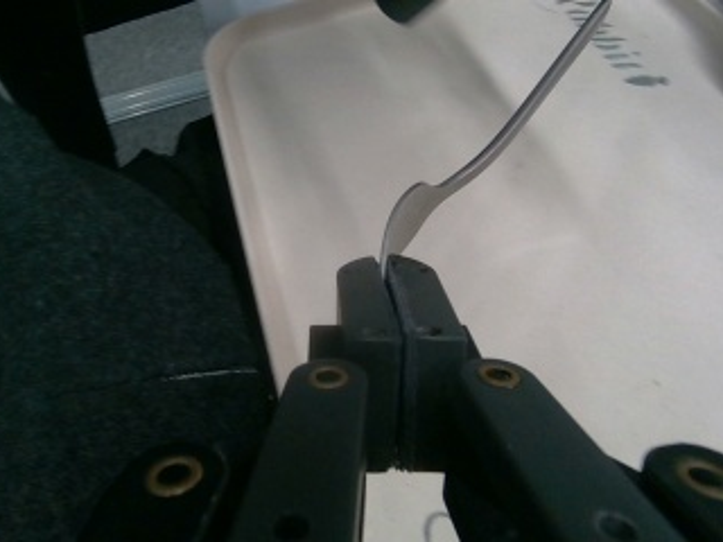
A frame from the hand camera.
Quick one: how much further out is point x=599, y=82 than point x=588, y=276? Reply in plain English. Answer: Looks like 5.3 centimetres.
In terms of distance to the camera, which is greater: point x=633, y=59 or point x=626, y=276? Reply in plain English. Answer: I think point x=633, y=59.
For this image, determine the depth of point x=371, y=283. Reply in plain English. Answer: 10.8 centimetres or so.
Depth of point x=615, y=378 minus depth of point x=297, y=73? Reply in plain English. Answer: I'd say -9.1 centimetres.
